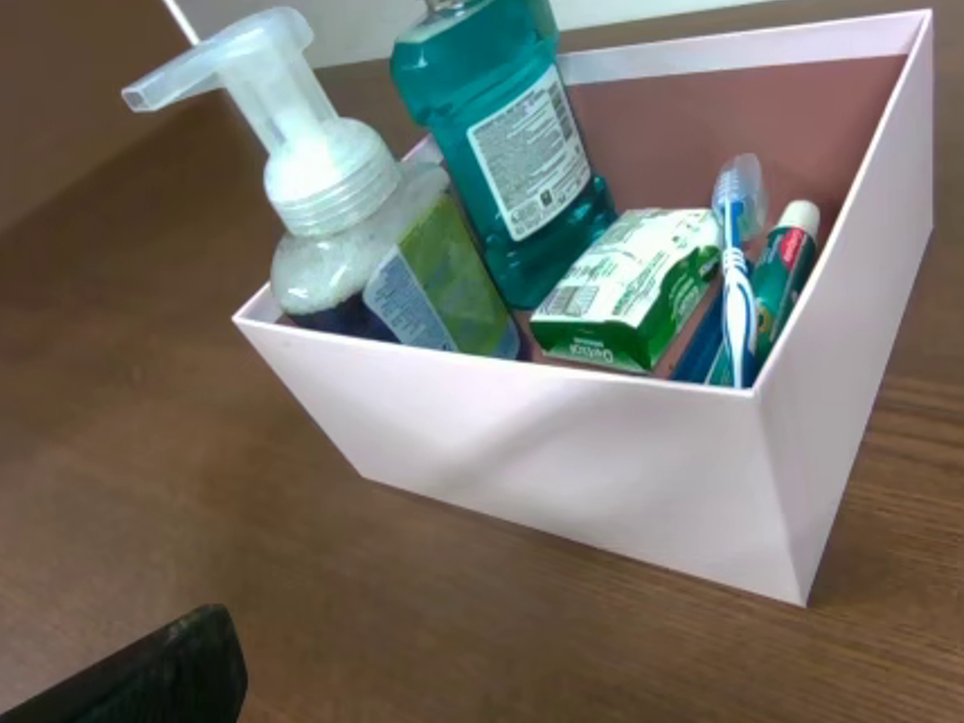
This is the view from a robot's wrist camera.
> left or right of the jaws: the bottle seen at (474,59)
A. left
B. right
A. left
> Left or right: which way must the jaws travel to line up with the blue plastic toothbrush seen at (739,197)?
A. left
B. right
B. right
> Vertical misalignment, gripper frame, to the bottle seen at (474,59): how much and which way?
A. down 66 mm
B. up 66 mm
B. up 66 mm
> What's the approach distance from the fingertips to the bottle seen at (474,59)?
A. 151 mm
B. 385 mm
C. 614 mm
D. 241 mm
D. 241 mm
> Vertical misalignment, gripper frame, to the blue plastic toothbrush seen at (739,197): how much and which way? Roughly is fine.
Up 12 mm
